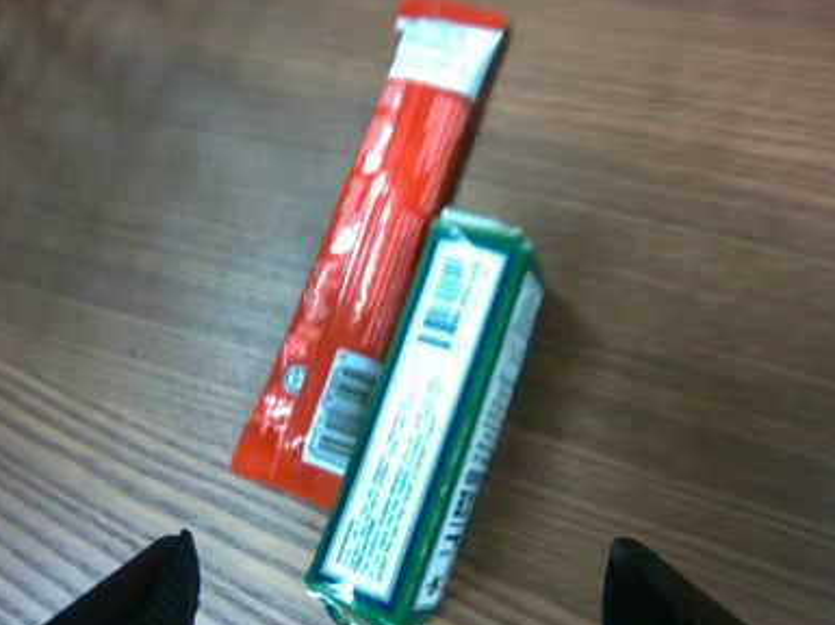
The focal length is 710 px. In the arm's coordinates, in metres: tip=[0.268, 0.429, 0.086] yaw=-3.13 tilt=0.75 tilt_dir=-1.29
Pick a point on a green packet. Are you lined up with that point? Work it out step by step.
Green packet: pixel (437, 404)
Spot straight below the gripper: (484, 546)
Error right in the picture: about -0.007 m
Error up in the picture: about 0.032 m
Picture right, in the arm's axes = (cos(yaw), sin(yaw)) = (cos(-3.13), sin(-3.13)) = (-1.000, -0.012)
Picture up, in the arm's axes = (-sin(yaw), cos(yaw)) = (0.012, -1.000)
Move = error right * picture right + error up * picture up = -0.007 * (-1.000, -0.012) + 0.032 * (0.012, -1.000) = (0.007, -0.032) m
Target = tip + move = (0.268, 0.429) + (0.007, -0.032) = (0.275, 0.397) m
Distance to move = sqrt(0.007^2 + (-0.032)^2) = 0.033 m
Lined up (within 0.02 m)? 0.033 >= 0.02, so no
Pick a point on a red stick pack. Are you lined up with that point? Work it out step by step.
Red stick pack: pixel (306, 422)
Spot straight below the gripper: (484, 546)
Error right in the picture: about -0.047 m
Error up in the picture: about 0.032 m
Picture right, in the arm's axes = (cos(yaw), sin(yaw)) = (cos(-3.13), sin(-3.13)) = (-1.000, -0.012)
Picture up, in the arm's axes = (-sin(yaw), cos(yaw)) = (0.012, -1.000)
Move = error right * picture right + error up * picture up = -0.047 * (-1.000, -0.012) + 0.032 * (0.012, -1.000) = (0.047, -0.031) m
Target = tip + move = (0.268, 0.429) + (0.047, -0.031) = (0.315, 0.398) m
Distance to move = sqrt(0.047^2 + (-0.031)^2) = 0.056 m
Lined up (within 0.02 m)? 0.056 >= 0.02, so no
